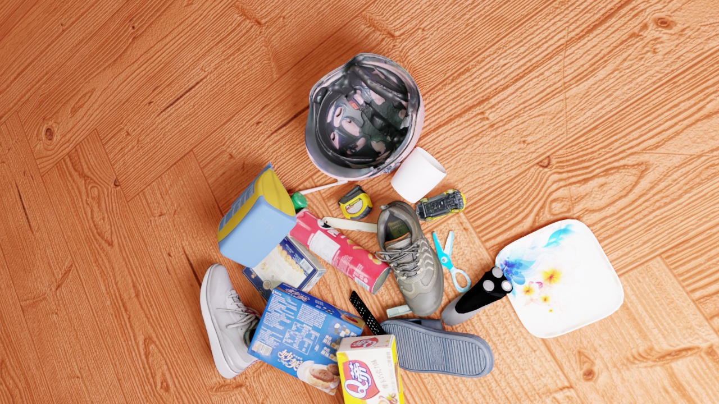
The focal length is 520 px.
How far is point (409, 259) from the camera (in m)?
0.934
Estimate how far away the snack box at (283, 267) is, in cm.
116.1
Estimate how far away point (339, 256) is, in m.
1.060
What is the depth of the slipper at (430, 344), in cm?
99.1
